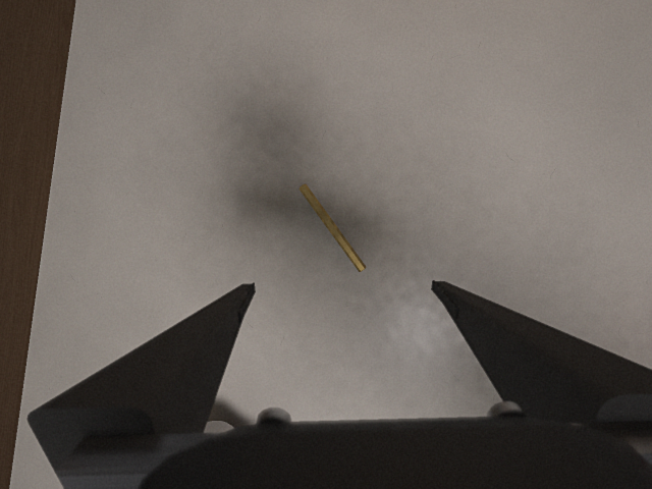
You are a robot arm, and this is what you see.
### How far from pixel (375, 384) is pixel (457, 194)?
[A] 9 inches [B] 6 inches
[B] 6 inches

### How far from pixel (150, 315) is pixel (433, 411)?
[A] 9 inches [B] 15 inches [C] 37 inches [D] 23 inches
[A] 9 inches

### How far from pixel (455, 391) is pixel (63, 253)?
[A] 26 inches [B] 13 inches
[B] 13 inches

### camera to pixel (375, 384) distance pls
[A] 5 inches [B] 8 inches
[B] 8 inches

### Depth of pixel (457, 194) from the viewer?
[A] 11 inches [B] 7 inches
[B] 7 inches

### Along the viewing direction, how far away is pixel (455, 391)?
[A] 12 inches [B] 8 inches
[B] 8 inches

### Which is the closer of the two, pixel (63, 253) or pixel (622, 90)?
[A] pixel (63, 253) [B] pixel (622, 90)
[B] pixel (622, 90)

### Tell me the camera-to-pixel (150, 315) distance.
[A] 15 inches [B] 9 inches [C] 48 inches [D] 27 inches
[B] 9 inches

